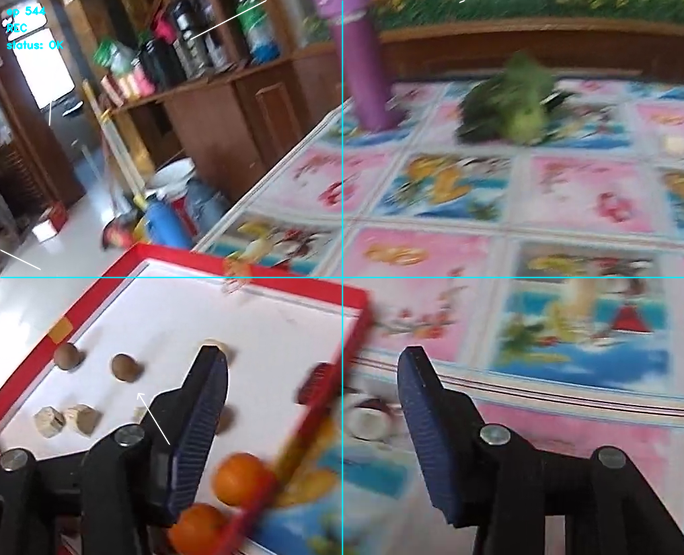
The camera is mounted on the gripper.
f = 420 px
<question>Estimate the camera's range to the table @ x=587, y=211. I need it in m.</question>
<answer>0.319</answer>
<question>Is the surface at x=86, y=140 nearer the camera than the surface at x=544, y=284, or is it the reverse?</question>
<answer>surface at x=544, y=284</answer>
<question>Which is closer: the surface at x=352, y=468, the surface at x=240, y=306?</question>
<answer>surface at x=352, y=468</answer>
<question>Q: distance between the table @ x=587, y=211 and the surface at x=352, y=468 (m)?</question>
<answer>0.286</answer>
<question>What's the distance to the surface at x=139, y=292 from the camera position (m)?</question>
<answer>0.372</answer>
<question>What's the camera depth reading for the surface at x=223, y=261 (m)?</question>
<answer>0.337</answer>
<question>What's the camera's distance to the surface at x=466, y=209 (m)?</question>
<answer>0.369</answer>
